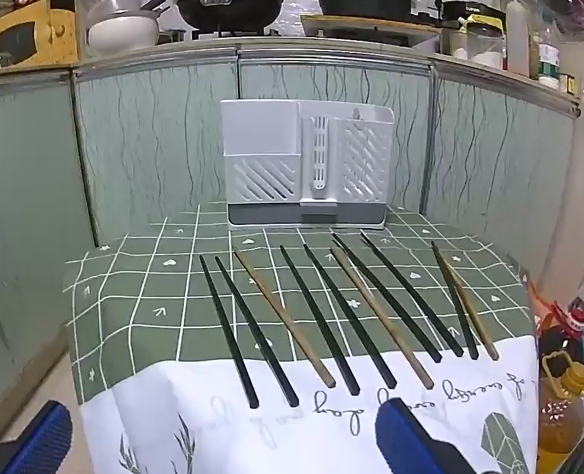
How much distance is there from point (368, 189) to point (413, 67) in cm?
44.4

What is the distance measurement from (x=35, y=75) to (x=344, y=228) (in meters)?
0.782

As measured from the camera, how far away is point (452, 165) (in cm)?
83.7

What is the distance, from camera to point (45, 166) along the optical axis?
755mm

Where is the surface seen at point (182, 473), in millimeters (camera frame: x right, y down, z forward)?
(-77, 176, 226)

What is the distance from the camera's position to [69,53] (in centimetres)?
94.4

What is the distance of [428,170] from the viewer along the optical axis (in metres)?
0.852

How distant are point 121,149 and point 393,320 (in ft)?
2.726

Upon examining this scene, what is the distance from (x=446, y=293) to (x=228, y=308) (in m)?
0.252

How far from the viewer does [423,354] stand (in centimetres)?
30.9

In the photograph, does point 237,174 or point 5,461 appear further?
point 237,174

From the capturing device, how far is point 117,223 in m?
0.981

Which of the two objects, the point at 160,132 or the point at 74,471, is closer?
the point at 74,471

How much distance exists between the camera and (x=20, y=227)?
67.5 centimetres

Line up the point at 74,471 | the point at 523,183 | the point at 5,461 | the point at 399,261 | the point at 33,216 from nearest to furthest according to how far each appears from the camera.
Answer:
the point at 5,461 < the point at 399,261 < the point at 74,471 < the point at 33,216 < the point at 523,183

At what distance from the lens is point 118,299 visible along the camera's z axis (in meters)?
0.346

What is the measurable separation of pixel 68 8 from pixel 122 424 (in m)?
1.259

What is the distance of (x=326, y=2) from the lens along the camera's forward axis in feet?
3.224

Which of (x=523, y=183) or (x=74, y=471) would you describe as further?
(x=523, y=183)

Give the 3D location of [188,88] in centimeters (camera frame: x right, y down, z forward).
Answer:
(-23.1, -37.0, 82.6)

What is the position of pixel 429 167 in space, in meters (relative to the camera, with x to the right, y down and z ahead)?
(0.336, -0.176, 0.850)

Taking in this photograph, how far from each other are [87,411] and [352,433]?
0.265 m

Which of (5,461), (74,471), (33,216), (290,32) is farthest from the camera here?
(290,32)
